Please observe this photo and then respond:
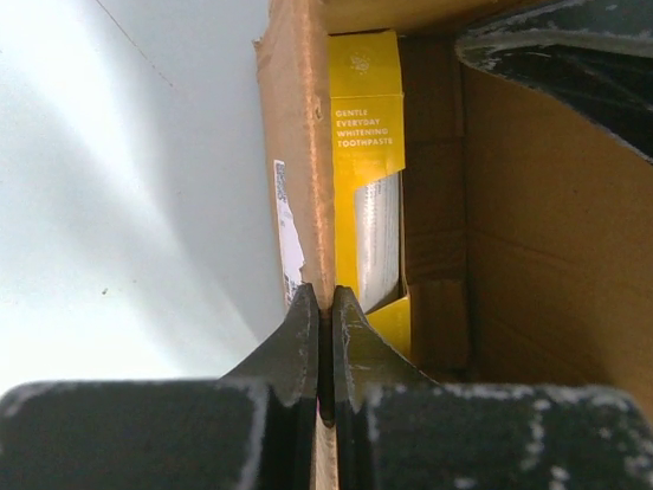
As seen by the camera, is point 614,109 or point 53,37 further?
point 53,37

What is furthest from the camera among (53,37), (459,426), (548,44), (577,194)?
(53,37)

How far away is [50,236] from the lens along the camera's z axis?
23.2 cm

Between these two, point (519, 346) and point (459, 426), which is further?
point (519, 346)

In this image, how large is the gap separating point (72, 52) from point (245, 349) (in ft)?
0.565

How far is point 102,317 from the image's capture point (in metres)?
0.243

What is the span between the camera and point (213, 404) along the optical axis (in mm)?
33

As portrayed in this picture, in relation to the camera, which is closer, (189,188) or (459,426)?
(459,426)

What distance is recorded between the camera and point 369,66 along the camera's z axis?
0.187 meters

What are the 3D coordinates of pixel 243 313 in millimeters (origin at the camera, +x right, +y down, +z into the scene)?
(-46, 37, 252)

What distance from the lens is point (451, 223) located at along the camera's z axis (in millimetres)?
244

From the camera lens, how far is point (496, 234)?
22.4 centimetres

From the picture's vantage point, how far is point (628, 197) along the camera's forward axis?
0.153 m

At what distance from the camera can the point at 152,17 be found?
217mm

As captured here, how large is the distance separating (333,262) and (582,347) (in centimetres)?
12.5

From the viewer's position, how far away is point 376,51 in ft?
0.617

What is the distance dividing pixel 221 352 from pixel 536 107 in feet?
0.648

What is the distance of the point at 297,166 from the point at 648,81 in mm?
85

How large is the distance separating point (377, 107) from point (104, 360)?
0.633ft

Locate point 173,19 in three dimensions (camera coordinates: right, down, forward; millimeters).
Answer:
(-74, -108, 219)

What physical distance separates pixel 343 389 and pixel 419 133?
181mm

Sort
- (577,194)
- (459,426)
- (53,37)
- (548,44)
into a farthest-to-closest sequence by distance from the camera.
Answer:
(53,37) > (577,194) > (548,44) > (459,426)

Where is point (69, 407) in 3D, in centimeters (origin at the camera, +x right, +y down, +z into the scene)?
(-1.9, 1.2, 3.3)
